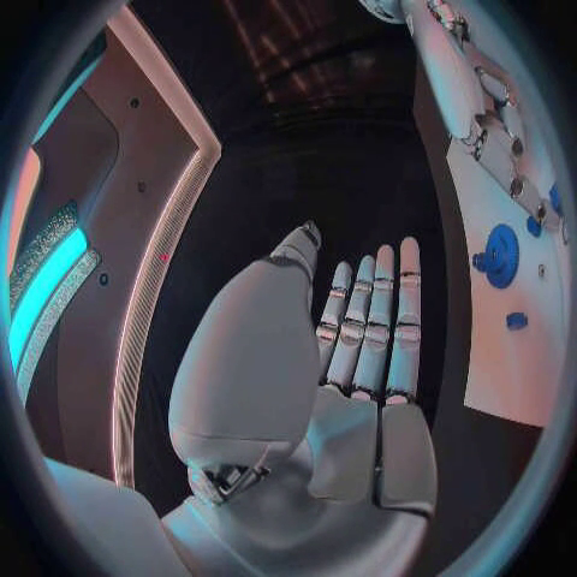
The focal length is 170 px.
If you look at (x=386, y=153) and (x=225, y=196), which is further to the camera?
(x=225, y=196)

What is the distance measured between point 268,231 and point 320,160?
495mm

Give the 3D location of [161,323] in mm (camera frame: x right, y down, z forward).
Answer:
(-886, 196, 890)

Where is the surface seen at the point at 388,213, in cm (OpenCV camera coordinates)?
(44.1, -27.1, 62.9)

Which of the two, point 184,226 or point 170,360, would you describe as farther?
point 184,226

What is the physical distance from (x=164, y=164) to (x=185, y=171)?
0.222 metres

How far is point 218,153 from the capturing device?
4.604ft

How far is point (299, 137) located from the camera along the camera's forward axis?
1.028 m

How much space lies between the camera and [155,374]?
2.565 feet

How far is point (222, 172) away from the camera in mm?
1222

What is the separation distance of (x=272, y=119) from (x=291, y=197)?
2.926 ft

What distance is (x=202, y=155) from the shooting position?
1292 millimetres

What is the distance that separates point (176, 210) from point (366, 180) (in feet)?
4.682

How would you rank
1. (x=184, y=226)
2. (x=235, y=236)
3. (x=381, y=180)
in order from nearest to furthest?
(x=381, y=180)
(x=235, y=236)
(x=184, y=226)

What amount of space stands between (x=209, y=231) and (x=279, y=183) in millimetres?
526

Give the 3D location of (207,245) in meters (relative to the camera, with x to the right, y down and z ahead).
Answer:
(-0.541, -0.218, 0.950)

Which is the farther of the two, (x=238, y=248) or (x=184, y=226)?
(x=184, y=226)

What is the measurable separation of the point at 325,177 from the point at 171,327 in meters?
1.171

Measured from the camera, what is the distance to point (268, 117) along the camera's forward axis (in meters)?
1.155

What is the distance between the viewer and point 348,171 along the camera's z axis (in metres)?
0.781

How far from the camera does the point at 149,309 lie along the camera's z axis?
0.945 metres

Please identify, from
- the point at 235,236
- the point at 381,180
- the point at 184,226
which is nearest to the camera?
the point at 381,180

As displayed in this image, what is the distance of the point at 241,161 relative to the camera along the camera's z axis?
3.863 feet
